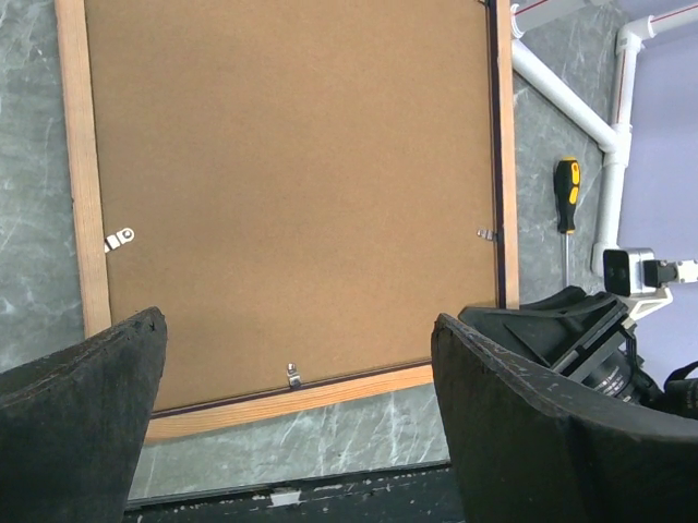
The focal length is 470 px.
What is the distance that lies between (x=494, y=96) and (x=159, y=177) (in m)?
0.297

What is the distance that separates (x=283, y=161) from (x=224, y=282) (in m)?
0.094

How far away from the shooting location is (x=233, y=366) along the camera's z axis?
1.043 ft

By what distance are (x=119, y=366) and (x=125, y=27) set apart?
249mm

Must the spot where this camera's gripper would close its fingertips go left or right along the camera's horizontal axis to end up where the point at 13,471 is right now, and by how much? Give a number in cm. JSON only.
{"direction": "left", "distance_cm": 3.7}

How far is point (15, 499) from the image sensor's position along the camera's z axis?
0.235 ft

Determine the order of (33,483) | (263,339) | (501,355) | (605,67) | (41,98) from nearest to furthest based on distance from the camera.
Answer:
(33,483), (501,355), (41,98), (263,339), (605,67)

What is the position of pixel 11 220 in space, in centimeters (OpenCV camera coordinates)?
(-19.0, -2.3, 25.1)

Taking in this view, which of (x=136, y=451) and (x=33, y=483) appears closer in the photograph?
(x=33, y=483)

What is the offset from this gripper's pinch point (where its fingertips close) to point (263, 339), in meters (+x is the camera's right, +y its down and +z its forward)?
(-0.044, 0.036, 0.179)

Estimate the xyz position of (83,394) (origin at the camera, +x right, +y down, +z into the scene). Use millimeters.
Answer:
(-55, 28, 93)

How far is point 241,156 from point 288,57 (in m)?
0.080

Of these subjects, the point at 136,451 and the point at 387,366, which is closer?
the point at 136,451

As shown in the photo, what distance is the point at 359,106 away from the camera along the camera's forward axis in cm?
35.7

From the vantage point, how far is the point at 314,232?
344 millimetres

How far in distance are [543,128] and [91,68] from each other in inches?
21.98

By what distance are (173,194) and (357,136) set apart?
143 mm

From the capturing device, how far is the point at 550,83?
602 mm

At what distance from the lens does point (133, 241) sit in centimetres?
28.1

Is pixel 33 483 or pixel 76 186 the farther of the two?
pixel 76 186

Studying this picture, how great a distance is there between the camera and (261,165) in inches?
12.61

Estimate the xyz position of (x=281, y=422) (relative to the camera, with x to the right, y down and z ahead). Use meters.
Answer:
(-0.055, 0.130, 0.377)

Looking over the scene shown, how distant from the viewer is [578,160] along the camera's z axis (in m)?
0.710

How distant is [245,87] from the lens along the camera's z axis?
313mm

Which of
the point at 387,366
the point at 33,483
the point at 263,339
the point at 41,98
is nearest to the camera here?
the point at 33,483

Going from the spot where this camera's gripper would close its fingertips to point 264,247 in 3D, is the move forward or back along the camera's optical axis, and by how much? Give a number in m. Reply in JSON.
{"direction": "forward", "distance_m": 0.177}

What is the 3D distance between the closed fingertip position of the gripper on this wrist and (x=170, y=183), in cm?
18.5
